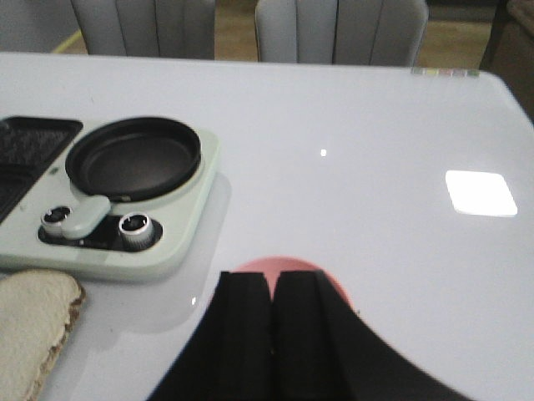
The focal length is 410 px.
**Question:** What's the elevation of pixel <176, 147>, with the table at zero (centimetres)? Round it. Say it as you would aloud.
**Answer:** Six centimetres

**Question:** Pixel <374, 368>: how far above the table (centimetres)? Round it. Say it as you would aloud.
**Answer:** Thirty-two centimetres

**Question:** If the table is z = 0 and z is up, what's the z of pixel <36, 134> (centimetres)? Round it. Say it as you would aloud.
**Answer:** Six centimetres

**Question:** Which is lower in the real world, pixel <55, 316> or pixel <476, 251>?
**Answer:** Pixel <476, 251>

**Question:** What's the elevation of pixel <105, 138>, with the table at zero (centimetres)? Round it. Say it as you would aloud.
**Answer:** Seven centimetres

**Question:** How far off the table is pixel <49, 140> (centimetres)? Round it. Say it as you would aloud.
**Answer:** Six centimetres

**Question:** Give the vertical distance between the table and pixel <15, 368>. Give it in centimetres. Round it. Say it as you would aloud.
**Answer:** Four centimetres

